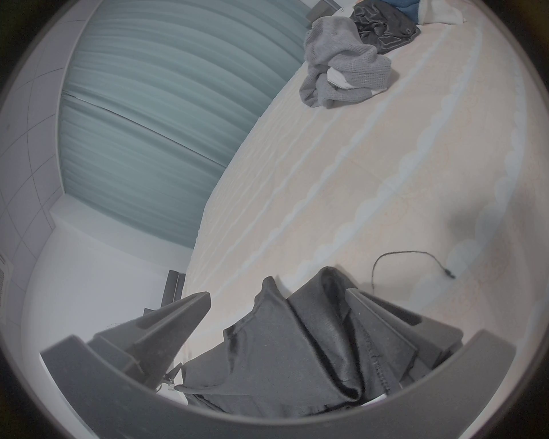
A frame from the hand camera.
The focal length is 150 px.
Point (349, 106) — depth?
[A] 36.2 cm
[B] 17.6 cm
B
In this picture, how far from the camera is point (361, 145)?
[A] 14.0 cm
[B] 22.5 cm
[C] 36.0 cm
A
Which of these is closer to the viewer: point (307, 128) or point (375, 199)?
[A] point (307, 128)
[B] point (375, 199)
B
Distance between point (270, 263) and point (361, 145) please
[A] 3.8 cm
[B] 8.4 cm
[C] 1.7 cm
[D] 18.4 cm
D
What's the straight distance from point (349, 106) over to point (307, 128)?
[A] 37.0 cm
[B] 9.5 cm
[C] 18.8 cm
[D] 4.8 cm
B
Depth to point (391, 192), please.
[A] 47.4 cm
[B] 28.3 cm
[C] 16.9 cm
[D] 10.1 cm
D
